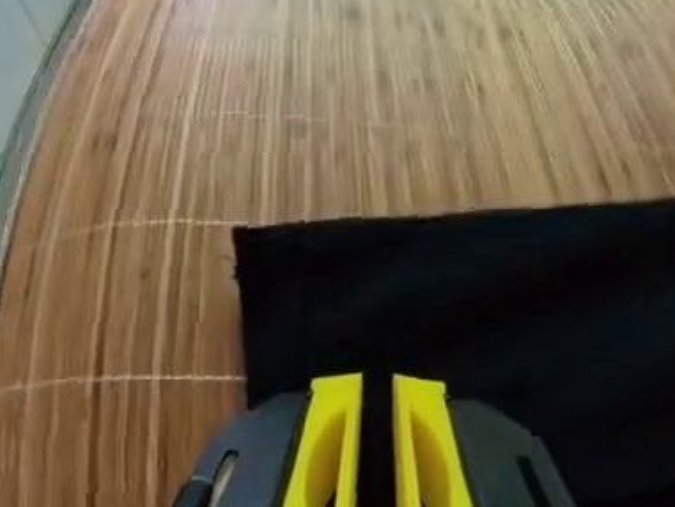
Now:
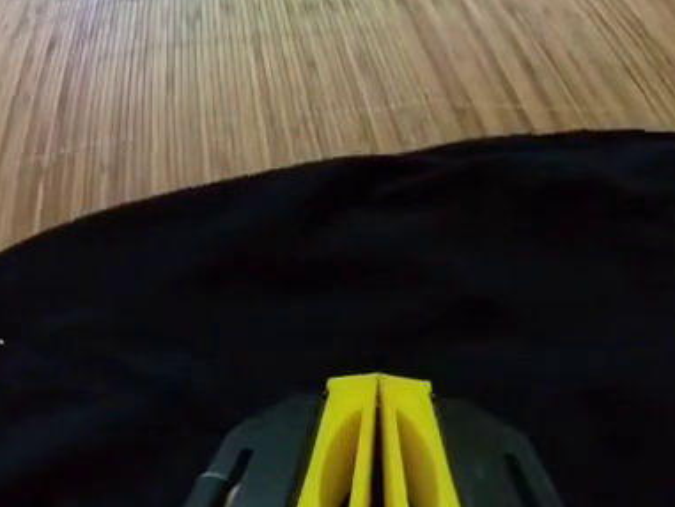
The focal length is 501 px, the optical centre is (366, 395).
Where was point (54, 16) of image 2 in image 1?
[568, 14]
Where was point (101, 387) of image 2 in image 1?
out of view
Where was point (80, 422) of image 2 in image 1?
out of view
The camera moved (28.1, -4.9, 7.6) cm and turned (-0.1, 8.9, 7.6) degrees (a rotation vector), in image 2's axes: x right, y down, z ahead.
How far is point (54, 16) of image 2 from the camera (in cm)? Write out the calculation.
Match in image 1: (568, 14)
Lens distortion: too large to triangulate
Depth by eye ≈ 24.2 cm
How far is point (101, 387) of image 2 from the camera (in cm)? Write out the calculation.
Match in image 1: out of view, so can't triangulate
Depth by eye ≈ 16.9 cm
